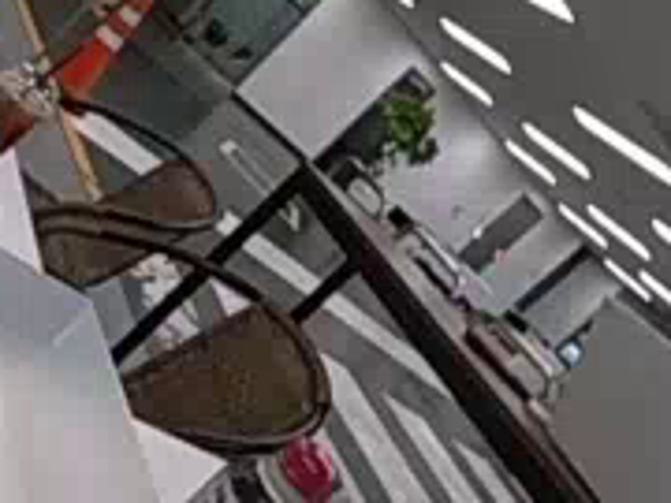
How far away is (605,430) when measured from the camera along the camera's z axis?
122.5cm

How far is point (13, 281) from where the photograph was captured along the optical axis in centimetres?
46.7

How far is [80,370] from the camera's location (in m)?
0.47

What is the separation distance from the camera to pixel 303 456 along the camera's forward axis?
0.49 m

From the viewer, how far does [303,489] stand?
47.9 cm

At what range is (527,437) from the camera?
125.3 cm

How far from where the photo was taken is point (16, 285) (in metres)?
0.47

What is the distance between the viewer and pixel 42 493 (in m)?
0.44

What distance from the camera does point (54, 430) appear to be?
458 mm
